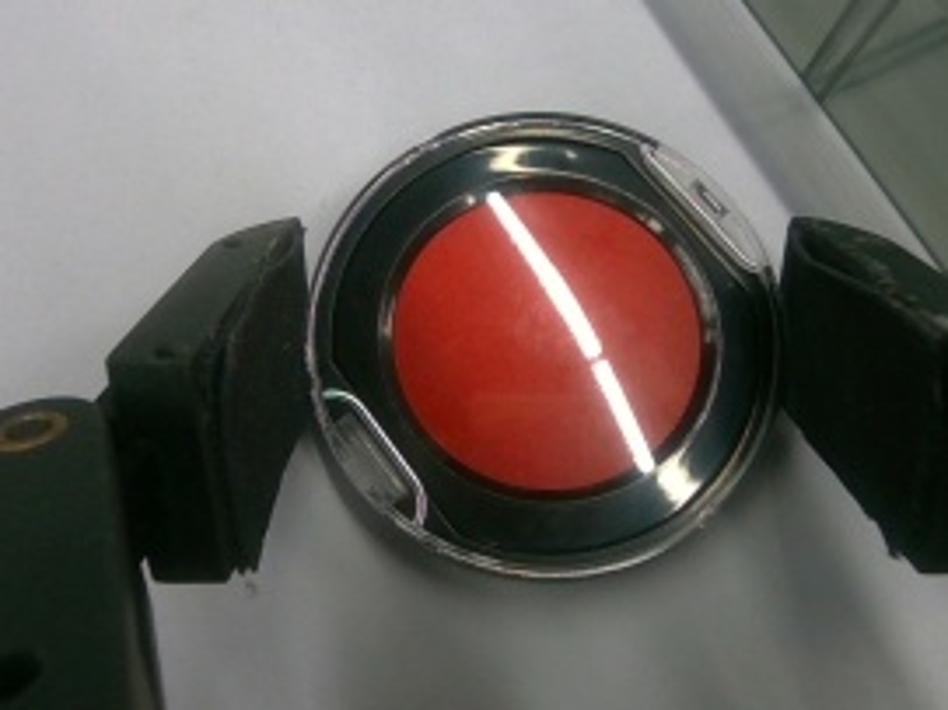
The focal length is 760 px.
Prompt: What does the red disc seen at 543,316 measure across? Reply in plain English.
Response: About 3.7 cm.

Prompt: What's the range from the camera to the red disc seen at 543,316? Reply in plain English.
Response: Estimated at 9.3 cm.

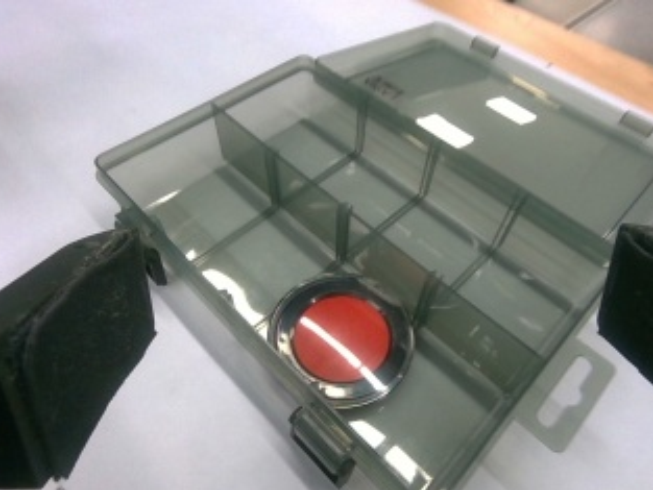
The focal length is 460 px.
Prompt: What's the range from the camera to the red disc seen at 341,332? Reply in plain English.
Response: Estimated at 19.3 cm.

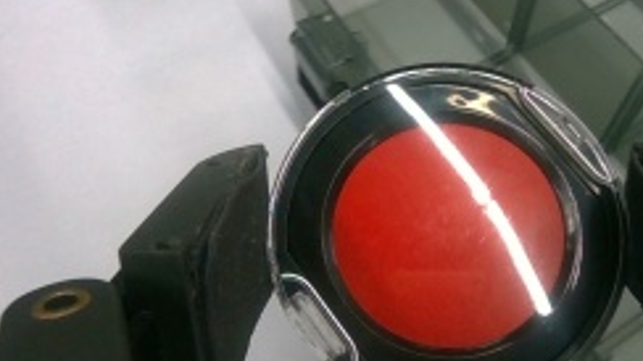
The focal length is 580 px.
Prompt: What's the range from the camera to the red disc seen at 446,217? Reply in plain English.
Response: Estimated at 8.8 cm.

